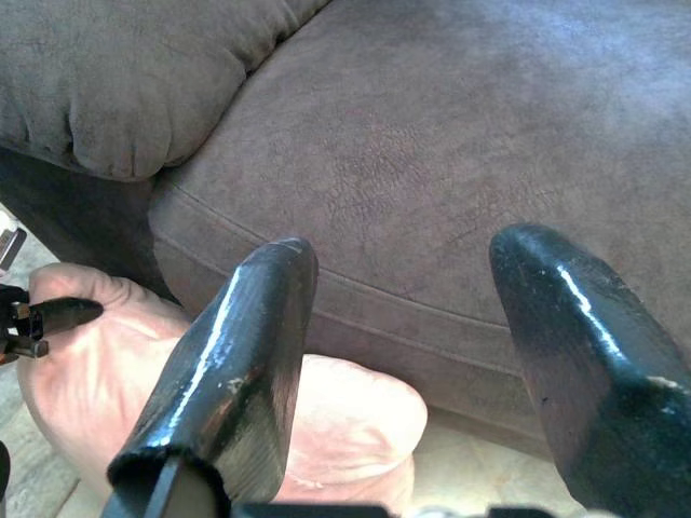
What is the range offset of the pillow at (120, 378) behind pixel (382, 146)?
By about 0.051 m.
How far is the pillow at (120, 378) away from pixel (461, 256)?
It comes to 0.289 m.
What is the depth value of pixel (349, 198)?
That's 0.296 m.
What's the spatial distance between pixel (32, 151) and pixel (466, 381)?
Roughly 0.330 m in a straight line.
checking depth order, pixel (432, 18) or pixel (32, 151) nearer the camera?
Should be pixel (32, 151).
